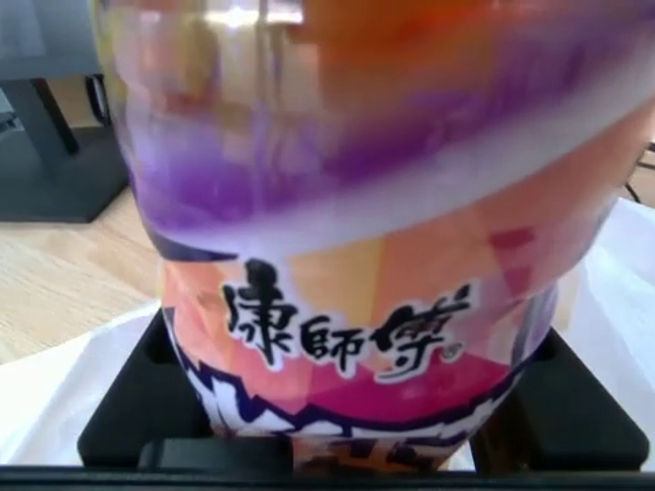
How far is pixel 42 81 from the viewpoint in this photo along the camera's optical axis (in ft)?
1.323

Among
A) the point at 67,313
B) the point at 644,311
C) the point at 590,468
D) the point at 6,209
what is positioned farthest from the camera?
the point at 6,209

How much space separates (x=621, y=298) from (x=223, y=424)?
0.430 ft

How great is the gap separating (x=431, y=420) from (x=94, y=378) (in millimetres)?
110

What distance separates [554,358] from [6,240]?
397 millimetres

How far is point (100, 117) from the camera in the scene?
1.621ft

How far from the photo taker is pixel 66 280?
295 millimetres

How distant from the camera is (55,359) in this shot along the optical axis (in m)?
0.124

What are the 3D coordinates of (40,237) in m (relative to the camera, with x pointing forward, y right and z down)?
(0.338, -0.228, -0.006)

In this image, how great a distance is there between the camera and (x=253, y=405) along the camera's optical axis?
0.214 ft

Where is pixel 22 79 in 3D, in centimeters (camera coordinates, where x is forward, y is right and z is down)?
(38.0, -27.3, -14.9)

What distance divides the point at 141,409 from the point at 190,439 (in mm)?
13

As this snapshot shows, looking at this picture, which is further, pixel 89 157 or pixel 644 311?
pixel 89 157

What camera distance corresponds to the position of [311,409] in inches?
2.51

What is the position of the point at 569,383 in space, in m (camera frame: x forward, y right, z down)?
(0.078, 0.042, 0.024)

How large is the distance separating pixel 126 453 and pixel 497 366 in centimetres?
5.7

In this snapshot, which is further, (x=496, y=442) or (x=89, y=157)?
(x=89, y=157)

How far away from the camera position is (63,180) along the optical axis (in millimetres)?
387

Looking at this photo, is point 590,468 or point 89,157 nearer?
point 590,468

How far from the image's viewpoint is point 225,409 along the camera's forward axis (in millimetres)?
69

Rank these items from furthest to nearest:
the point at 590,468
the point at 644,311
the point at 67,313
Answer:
the point at 67,313 > the point at 644,311 > the point at 590,468

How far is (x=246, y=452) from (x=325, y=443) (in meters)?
0.013

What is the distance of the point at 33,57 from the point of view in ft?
1.103
